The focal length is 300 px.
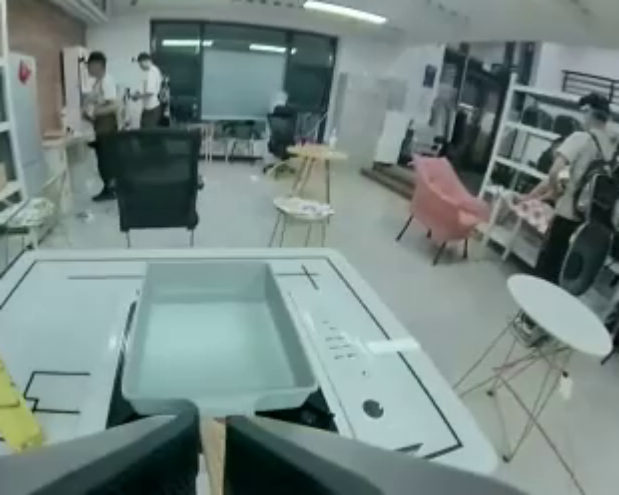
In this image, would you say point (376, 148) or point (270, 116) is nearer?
point (270, 116)

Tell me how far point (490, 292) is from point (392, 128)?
378.0cm

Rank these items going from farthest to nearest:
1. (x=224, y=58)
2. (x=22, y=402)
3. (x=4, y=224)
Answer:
(x=224, y=58) > (x=4, y=224) > (x=22, y=402)

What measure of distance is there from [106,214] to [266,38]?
4355 mm

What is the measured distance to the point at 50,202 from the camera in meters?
1.508

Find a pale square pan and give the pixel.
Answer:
(212, 330)

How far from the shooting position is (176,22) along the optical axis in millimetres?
4377

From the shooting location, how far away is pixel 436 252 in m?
3.169

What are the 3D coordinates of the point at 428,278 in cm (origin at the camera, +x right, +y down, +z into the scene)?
(102.1, 25.0, 266.3)

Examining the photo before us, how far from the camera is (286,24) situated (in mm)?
4833

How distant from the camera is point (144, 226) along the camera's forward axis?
5.251 feet

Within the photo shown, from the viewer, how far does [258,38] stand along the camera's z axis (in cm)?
490.8

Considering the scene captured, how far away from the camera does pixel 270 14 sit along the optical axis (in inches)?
184.80

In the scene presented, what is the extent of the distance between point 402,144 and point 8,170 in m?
5.854

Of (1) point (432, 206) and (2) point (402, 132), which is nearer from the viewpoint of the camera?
(1) point (432, 206)

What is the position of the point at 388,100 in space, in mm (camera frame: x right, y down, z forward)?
(1476, -2552, 5325)

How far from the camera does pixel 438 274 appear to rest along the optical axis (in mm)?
2754

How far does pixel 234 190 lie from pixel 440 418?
12.816 ft
